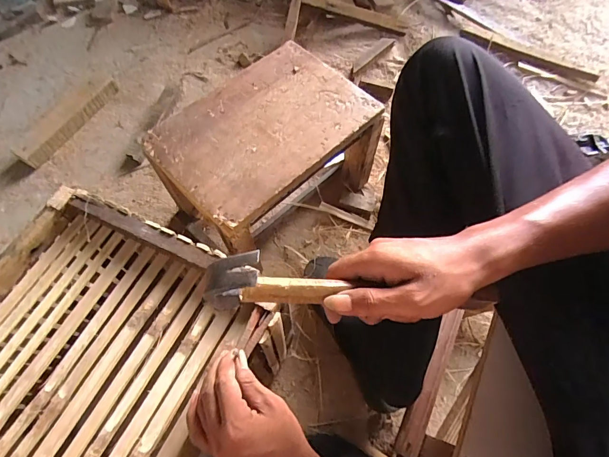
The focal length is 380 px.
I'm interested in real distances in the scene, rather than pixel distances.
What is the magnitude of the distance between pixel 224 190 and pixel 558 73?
3.067 feet

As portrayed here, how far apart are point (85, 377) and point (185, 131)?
1.189 feet

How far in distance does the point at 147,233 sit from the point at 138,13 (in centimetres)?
88.7

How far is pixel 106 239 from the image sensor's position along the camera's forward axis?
0.48 m

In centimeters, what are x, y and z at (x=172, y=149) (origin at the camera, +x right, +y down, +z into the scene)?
(-19.8, -11.8, 57.0)

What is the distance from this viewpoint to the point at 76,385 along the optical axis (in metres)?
0.40

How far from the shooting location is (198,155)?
0.56 metres

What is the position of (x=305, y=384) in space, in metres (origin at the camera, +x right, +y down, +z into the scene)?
(0.002, 0.261, 0.635)

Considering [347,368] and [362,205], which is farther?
[362,205]

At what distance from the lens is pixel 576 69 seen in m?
0.97

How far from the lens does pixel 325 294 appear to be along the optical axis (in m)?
0.30

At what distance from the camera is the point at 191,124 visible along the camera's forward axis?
1.956 ft

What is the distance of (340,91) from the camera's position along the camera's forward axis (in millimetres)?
615

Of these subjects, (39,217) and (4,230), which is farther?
(4,230)

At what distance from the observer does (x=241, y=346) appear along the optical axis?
1.315ft

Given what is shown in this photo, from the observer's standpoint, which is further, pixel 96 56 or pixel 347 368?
pixel 96 56

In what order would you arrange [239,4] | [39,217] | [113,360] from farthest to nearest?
[239,4], [39,217], [113,360]

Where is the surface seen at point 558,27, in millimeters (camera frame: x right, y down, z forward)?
(720, -570, 1074)

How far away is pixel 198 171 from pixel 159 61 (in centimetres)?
57.3

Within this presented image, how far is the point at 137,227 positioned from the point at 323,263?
34.1cm

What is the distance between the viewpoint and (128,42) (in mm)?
1001

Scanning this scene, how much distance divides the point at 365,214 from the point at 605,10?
1.01 meters

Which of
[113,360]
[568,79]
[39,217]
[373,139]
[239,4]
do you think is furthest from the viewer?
[239,4]
